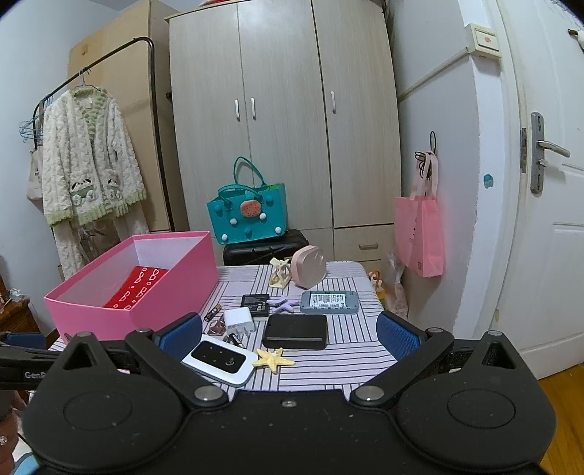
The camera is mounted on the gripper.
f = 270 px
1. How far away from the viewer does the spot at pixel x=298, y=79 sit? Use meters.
1.036
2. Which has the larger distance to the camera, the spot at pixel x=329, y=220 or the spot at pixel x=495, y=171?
spot at pixel x=329, y=220
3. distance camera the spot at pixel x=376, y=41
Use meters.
0.947
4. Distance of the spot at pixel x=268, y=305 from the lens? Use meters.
0.455
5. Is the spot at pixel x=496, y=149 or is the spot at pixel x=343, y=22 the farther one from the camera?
spot at pixel x=343, y=22
